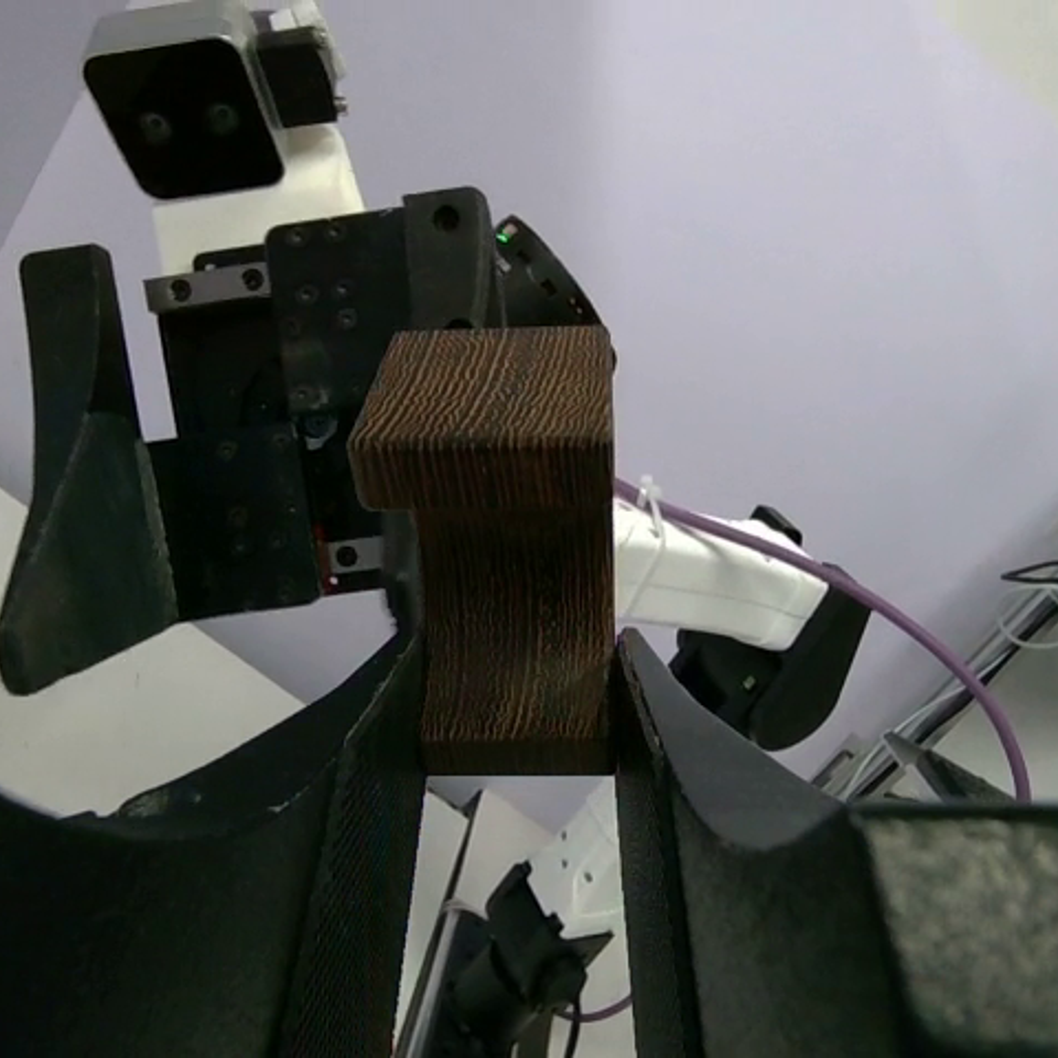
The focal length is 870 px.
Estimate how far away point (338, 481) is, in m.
0.243
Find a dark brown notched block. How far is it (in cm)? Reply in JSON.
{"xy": [481, 435], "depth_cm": 9.7}
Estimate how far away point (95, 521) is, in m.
0.189
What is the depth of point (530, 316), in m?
0.300
